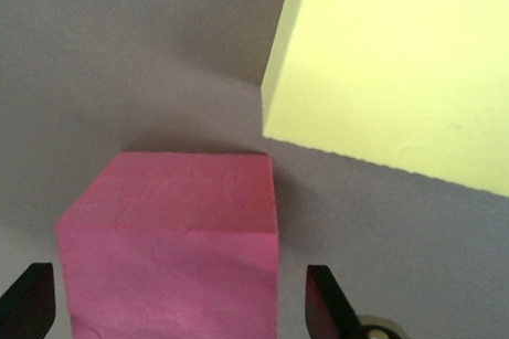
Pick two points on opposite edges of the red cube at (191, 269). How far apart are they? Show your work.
True span ≈ 5.8 cm
Edge pixels: (63, 269), (277, 269)
Span in pixels = 277 - 63 = 214 px
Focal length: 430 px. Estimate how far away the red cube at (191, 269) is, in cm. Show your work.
Depth = focal length * true span / span in pixels = 430 * 5.8 / 214 = 11.7 cm
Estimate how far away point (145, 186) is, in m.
0.136
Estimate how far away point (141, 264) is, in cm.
11.3
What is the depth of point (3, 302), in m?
0.122
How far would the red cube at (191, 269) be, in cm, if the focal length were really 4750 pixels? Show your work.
Depth = focal length * true span / span in pixels = 4750 * 5.8 / 214 = 128.7 cm
